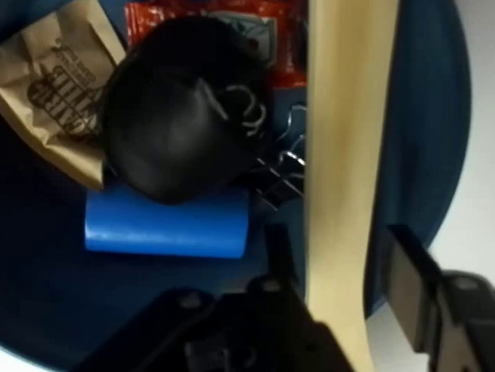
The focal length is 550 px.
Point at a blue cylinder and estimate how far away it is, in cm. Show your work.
Location: (165, 224)
Endpoints: (84, 221), (248, 224)
Apparent span = sqrt((248 - 84)^2 + (224 - 221)^2) = 164 px
True span ≈ 5.9 cm
Distance from the camera = focal length * true span / apparent span = 550 * 5.9 / 164 = 19.8 cm
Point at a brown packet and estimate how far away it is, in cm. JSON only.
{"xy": [45, 86], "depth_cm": 18.7}
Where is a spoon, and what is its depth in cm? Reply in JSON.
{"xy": [348, 113], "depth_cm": 14.4}
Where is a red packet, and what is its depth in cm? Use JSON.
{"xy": [208, 8], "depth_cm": 18.7}
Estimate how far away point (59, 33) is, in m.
0.187
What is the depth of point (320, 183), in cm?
15.6
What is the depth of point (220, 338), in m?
0.117
